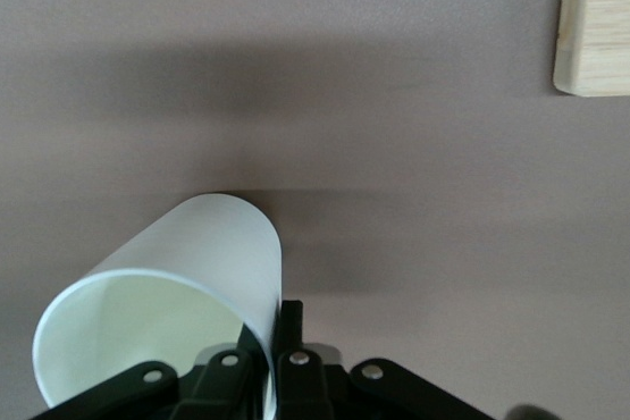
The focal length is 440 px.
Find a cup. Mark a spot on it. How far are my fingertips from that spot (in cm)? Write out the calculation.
Where the fingertips would meet: at (275, 322), depth ≈ 16.4 cm
Cup: at (189, 252), depth ≈ 14.0 cm
Forward = object depth − fingertip depth = 14.0 − 16.4 = -2.4 cm
Right of the fingertips ≈ -2.6 cm
Down from the fingertips ≈ -3.1 cm
Straight-line distance = √(forward² + right² + down²) = √((-2.4)² + (-2.6)² + (-3.1)²) = 4.7 cm
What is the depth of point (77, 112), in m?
0.185
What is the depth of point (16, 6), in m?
0.172
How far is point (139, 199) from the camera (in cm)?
19.6
